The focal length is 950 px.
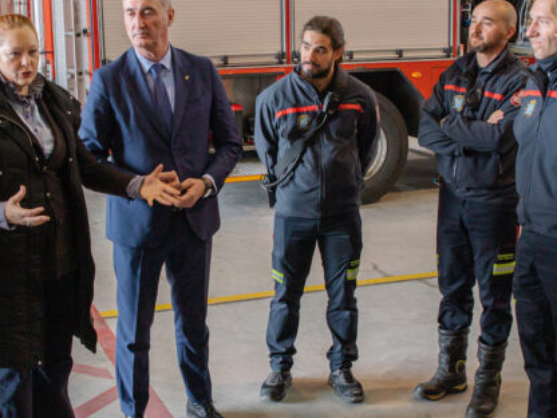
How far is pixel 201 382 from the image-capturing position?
13.4 feet

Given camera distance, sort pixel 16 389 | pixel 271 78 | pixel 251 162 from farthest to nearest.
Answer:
pixel 251 162 > pixel 271 78 > pixel 16 389

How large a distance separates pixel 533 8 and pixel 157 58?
148cm

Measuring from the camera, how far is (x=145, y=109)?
12.5 feet

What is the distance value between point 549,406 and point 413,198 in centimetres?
496

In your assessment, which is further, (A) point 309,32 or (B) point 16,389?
(A) point 309,32

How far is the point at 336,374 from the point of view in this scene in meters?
4.52

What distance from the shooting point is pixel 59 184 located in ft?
11.1

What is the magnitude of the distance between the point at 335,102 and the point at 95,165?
4.01 ft

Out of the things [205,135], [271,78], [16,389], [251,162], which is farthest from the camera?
[251,162]

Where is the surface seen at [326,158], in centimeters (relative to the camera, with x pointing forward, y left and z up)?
(432, -21, 22)

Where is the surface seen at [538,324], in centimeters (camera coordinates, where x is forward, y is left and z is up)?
(372, -101, -45)

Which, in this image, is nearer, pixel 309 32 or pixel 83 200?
pixel 83 200

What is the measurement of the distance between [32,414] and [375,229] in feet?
14.6

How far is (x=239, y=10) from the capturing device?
7.92 metres

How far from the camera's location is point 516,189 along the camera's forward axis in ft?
13.3

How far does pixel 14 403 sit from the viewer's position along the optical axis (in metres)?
3.35

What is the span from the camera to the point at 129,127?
12.5 feet

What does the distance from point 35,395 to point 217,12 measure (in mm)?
4886

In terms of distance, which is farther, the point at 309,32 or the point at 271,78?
the point at 271,78

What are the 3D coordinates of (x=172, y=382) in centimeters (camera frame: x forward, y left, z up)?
(470, 53, -87)

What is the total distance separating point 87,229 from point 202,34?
4658 millimetres

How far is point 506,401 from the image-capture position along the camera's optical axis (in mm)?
4425
